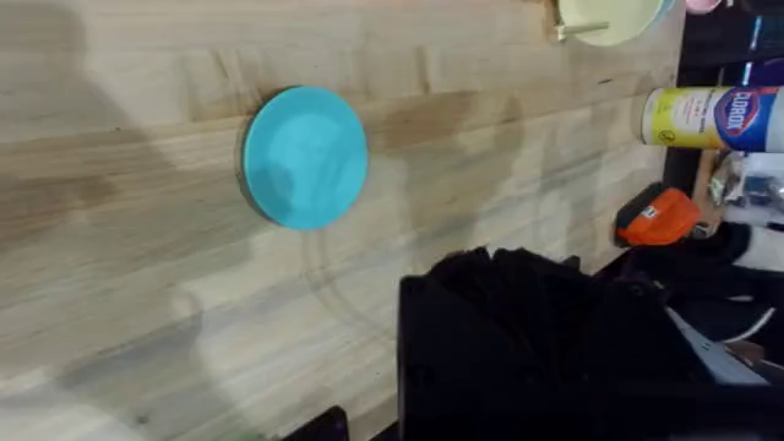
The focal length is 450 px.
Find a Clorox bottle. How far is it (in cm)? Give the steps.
Pixel: (695, 116)
Endpoints: (712, 88), (712, 147)
Size in pixels = 147 - 88 = 59 px
Real size ≈ 9.9 cm
Distance from the camera = focal length · real size / size in pixels = 450 · 9.9 / 59 = 75.5 cm
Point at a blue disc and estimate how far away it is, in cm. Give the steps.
Pixel: (306, 142)
Endpoints: (305, 87), (305, 228)
Size in pixels = 228 - 87 = 141 px
Real size ≈ 11.2 cm
Distance from the camera = focal length · real size / size in pixels = 450 · 11.2 / 141 = 35.7 cm
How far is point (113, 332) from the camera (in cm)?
29.3
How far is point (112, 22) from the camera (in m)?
0.262
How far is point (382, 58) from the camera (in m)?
0.401
